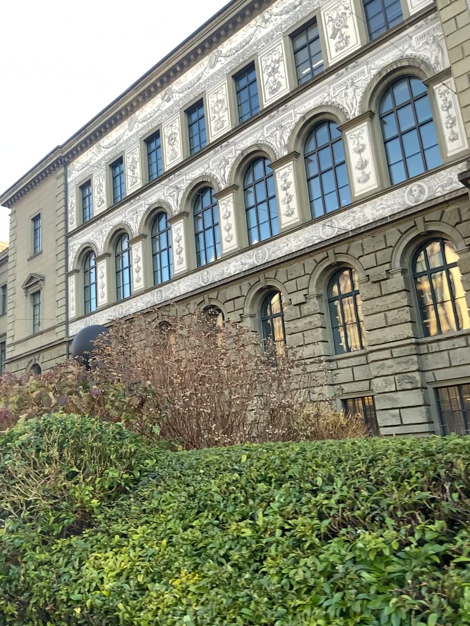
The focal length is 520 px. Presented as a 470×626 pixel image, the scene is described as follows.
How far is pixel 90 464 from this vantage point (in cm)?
454

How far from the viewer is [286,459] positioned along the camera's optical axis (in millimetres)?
3867

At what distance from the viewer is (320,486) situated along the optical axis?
323 centimetres

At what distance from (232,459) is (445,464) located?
1704 mm

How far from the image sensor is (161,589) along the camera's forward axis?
288cm

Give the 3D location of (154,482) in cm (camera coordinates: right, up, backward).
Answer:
(-65, -143, -424)

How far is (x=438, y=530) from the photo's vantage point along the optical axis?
8.00 feet

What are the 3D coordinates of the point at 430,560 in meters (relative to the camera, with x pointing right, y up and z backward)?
(0.86, -1.11, -2.28)

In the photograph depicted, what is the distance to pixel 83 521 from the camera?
400cm

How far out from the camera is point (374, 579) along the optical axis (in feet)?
7.47

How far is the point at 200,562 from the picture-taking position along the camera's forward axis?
297 centimetres

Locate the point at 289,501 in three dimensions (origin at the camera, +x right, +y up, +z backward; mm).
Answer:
(335, -1192, -3180)

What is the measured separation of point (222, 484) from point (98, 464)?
1.41 metres

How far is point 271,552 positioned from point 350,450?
1230 millimetres

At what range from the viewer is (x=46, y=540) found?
12.6ft
